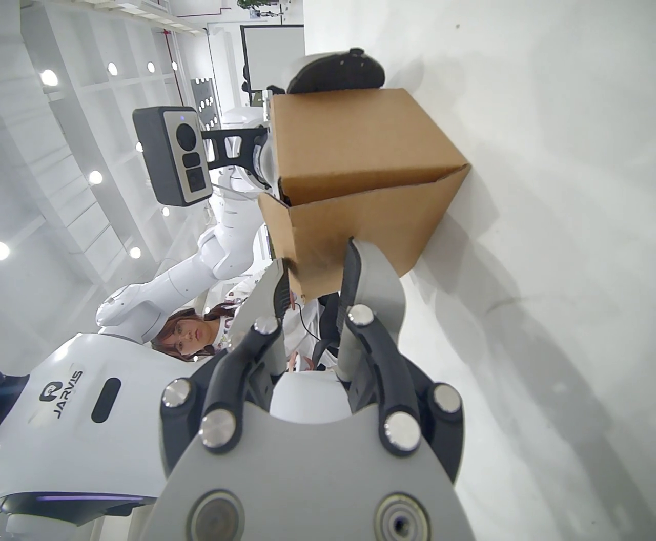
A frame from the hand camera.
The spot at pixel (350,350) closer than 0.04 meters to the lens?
No.

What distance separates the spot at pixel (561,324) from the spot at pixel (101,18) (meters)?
~6.32 meters

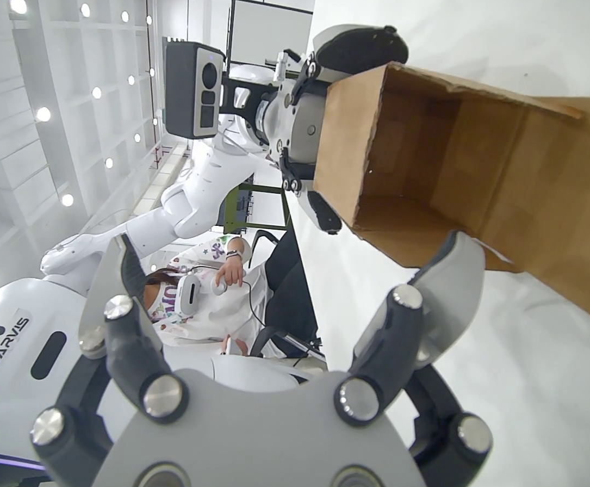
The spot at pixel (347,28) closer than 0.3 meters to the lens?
Yes.

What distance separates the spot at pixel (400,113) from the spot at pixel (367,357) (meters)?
~0.16 meters

